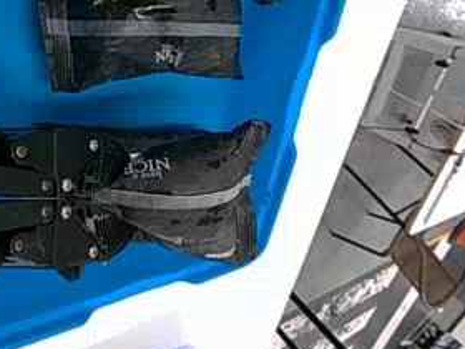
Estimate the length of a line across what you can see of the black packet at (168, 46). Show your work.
Actual size ≈ 12.0 cm
Edge pixels: (45, 46), (238, 46)
Size in the image = 238 - 45 = 193 px
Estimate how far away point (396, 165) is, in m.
2.41
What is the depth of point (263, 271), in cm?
52.5
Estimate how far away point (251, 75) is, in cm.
28.2
